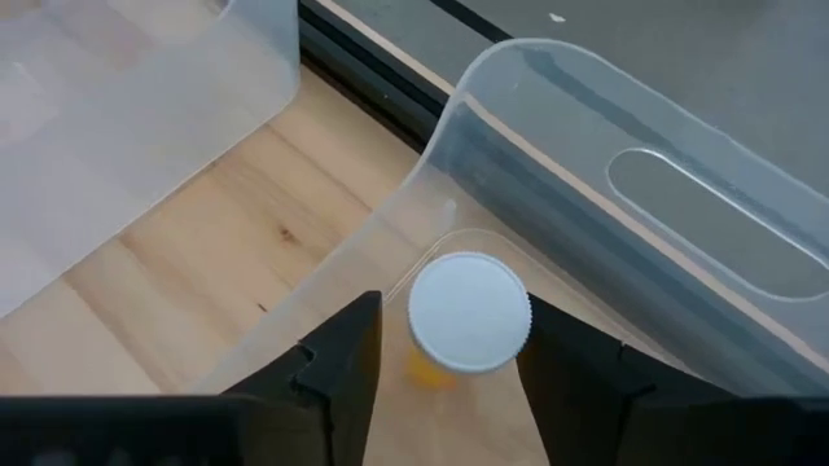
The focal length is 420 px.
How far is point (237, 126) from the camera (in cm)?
17.0
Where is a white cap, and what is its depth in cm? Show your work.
Location: (470, 312)
Edge pixels: (408, 312), (530, 312)
Size in the image = 530 - 408 = 122 px
Actual size ≈ 2.3 cm
Distance from the camera = focal length · actual size / size in the image = 420 · 2.3 / 122 = 7.9 cm
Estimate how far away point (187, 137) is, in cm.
15.2
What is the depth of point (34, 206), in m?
0.12
